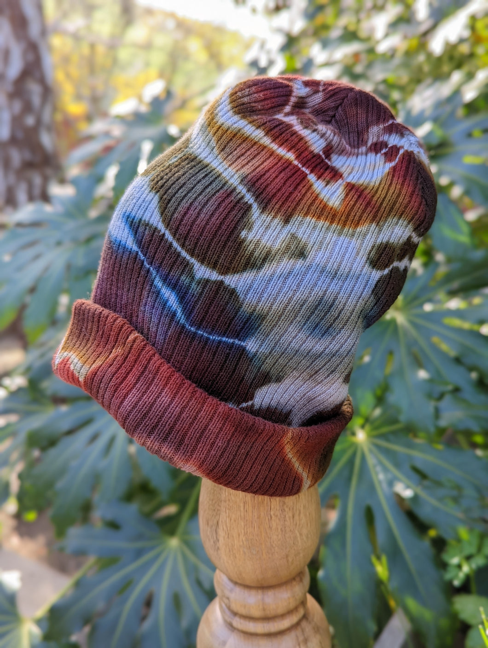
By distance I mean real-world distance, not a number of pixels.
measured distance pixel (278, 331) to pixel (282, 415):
0.06 metres
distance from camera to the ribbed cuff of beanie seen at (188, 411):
0.44 metres
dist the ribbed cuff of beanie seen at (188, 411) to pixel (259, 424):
0.04 metres
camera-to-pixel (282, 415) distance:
0.47 metres
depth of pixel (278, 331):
0.44 metres
